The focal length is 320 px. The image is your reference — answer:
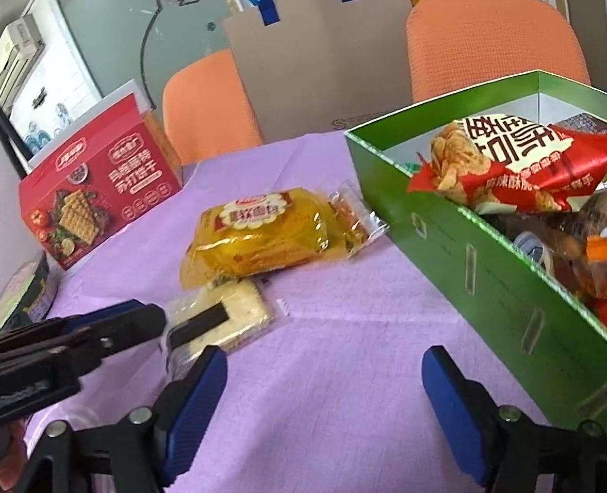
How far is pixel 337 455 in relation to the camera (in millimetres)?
117

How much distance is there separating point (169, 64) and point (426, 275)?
1.260m

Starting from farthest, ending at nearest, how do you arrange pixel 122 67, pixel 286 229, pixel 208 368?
1. pixel 122 67
2. pixel 286 229
3. pixel 208 368

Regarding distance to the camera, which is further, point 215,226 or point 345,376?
point 215,226

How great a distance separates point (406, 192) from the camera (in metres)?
0.141

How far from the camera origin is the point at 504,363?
0.116m

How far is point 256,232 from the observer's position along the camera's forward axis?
7.27 inches

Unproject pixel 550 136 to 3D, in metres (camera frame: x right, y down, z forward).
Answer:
(0.101, -0.048, 0.096)

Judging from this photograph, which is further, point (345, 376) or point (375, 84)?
point (375, 84)

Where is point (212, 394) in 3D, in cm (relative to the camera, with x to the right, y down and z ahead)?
(-3.1, 4.9, 9.5)

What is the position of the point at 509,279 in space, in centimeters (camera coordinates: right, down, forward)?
(6.8, 1.0, 8.9)

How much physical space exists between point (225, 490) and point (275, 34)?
2.481 ft

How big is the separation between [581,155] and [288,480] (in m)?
0.185

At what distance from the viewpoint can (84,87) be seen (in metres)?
1.160

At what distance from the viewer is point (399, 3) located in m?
0.489

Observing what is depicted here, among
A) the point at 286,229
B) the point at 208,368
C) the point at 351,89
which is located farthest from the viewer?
the point at 351,89

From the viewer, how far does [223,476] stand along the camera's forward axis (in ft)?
0.403

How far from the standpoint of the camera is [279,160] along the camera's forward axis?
347 millimetres

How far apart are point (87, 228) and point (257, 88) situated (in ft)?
1.679

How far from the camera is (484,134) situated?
0.117m

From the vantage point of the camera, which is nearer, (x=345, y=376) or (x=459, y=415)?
(x=459, y=415)

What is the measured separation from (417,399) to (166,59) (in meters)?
1.318
